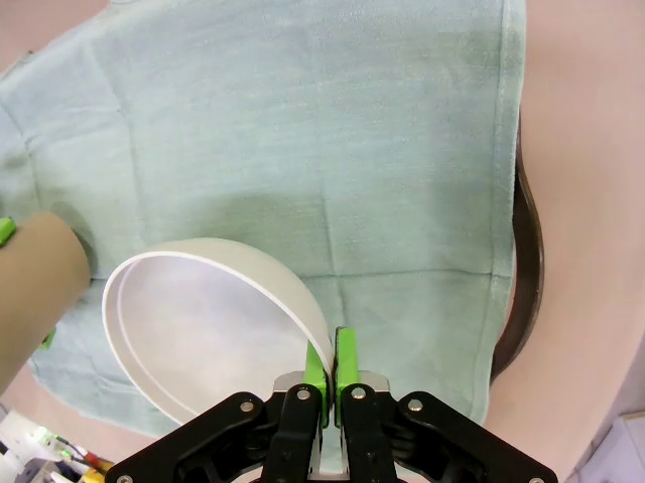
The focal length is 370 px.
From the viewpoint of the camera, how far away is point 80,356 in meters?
0.275

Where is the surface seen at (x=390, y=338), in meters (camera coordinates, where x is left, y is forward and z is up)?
(-0.038, 0.200, -0.050)

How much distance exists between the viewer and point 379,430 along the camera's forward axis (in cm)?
8.7

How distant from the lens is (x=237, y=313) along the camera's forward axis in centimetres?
16.9

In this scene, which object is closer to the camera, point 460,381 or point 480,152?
point 480,152

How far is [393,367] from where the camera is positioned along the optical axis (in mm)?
208

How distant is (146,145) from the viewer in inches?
7.11

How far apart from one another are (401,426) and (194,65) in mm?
179

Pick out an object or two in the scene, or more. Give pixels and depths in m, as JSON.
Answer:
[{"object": "teal mat", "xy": [303, 132], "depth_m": 0.164}, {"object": "white bowl", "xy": [203, 333], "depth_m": 0.175}]

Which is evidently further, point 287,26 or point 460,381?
point 460,381

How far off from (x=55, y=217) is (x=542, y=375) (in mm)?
328

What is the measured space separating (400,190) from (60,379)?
359mm

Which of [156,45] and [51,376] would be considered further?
[51,376]

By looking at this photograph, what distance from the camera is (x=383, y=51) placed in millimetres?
143

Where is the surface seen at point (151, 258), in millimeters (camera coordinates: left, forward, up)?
(75, 148, -4)

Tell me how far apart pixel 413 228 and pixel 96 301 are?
9.02 inches

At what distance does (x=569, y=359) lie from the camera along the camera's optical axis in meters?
0.189

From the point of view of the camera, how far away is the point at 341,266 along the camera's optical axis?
18.6 cm
